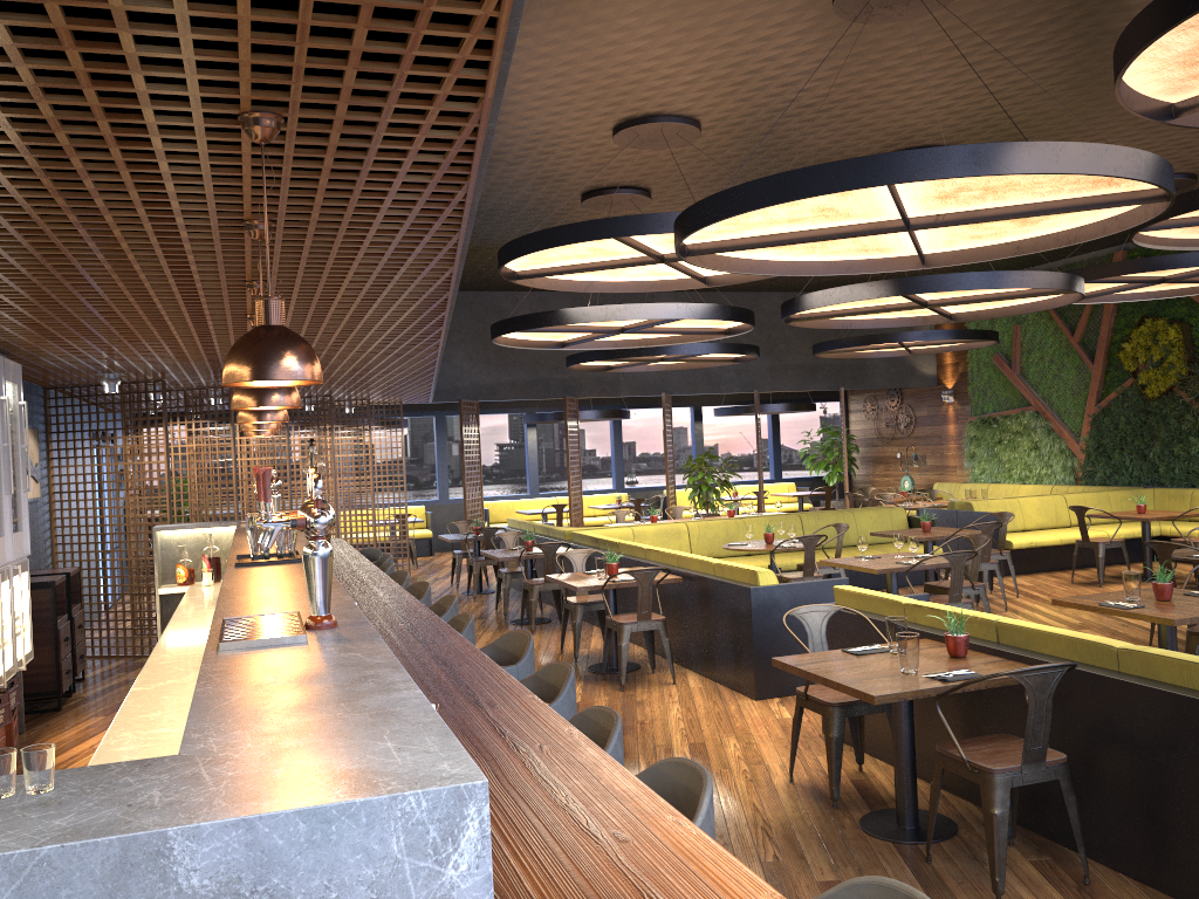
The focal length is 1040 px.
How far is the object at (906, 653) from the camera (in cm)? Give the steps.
Endpoints: (908, 630), (908, 675)
Physical span ≈ 19.7 cm
Span in the image = 675 - 630 = 45 px
Depth = focal length × physical span / span in the image = 1040 × 19.7 / 45 = 455.3 cm
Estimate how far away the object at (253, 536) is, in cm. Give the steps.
Endpoints: (253, 513), (253, 559)
Physical span ≈ 21.0 cm
Span in the image = 559 - 513 = 46 px
Depth = focal length × physical span / span in the image = 1040 × 21.0 / 46 = 474.8 cm
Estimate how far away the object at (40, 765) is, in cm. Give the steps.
Endpoints: (38, 743), (38, 794)
Physical span ≈ 6.9 cm
Span in the image = 794 - 743 = 51 px
Depth = focal length × physical span / span in the image = 1040 × 6.9 / 51 = 140.7 cm
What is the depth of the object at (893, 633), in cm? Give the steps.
Endpoints: (896, 615), (896, 653)
Physical span ≈ 18.2 cm
Span in the image = 653 - 615 = 38 px
Depth = focal length × physical span / span in the image = 1040 × 18.2 / 38 = 498.1 cm
